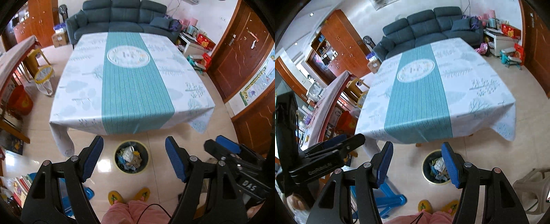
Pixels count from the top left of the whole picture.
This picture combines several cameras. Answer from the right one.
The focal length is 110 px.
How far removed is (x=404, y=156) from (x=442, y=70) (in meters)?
1.005

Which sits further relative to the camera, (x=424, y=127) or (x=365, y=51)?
(x=365, y=51)

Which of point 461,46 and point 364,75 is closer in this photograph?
point 461,46

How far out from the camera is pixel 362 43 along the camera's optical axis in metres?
2.204

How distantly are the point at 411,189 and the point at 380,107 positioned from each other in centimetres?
92.1

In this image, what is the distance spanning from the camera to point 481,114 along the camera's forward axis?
33.0 centimetres

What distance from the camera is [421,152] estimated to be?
1.119 metres

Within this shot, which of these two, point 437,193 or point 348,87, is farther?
point 348,87

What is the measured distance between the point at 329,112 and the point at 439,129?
1305 millimetres

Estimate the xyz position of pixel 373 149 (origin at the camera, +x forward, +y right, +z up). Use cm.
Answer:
(59.2, -26.9, -20.2)

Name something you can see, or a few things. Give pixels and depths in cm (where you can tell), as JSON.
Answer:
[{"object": "blue stool", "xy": [387, 198], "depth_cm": 76.9}, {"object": "beige chair", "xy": [531, 187]}]

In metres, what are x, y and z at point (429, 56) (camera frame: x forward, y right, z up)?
(0.622, 0.086, 0.406)

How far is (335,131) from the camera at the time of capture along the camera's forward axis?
4.517ft

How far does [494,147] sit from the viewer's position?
0.833 m

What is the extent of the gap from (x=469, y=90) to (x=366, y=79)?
303.3cm

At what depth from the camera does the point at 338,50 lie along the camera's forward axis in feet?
6.499

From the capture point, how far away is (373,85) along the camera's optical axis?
0.682m

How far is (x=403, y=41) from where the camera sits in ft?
6.756
